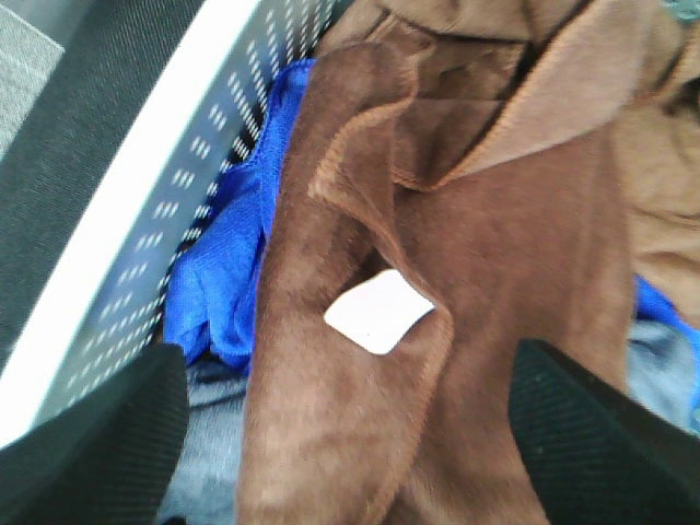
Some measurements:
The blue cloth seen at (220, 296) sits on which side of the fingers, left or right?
left
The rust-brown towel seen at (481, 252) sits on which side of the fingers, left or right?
right
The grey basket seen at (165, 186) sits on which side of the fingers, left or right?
left
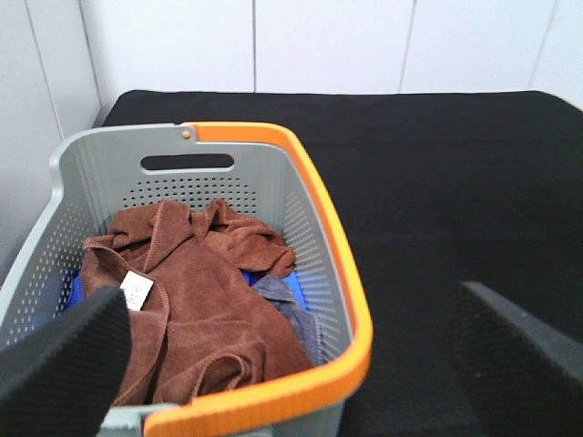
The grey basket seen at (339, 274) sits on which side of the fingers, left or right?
right
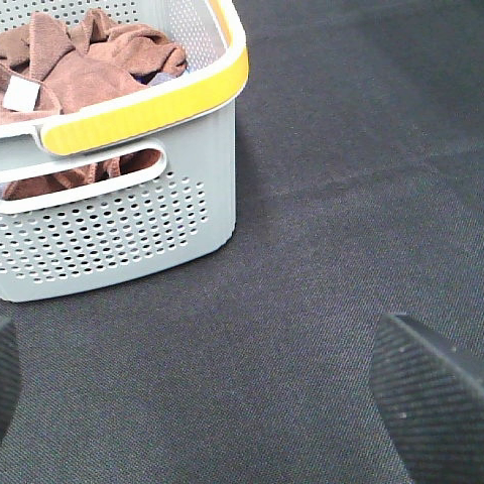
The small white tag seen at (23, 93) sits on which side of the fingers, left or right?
left
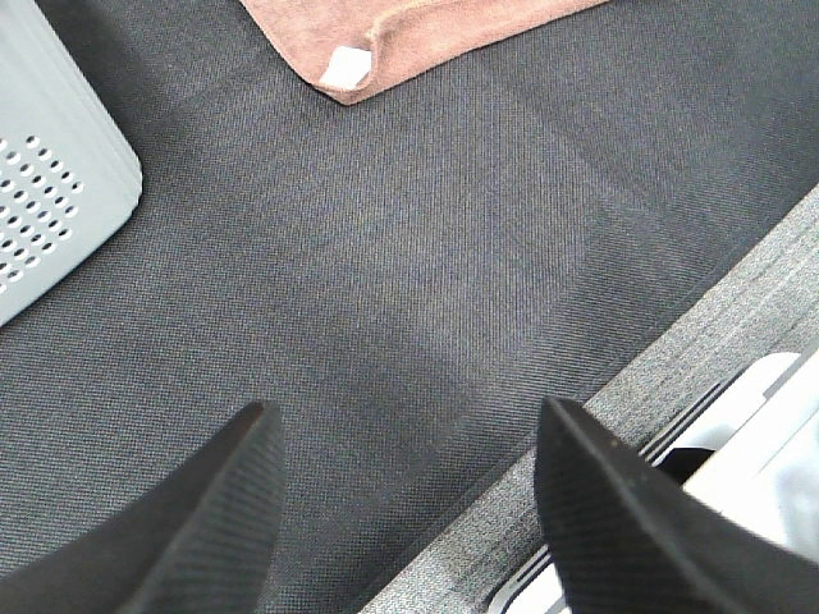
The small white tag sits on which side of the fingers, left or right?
left
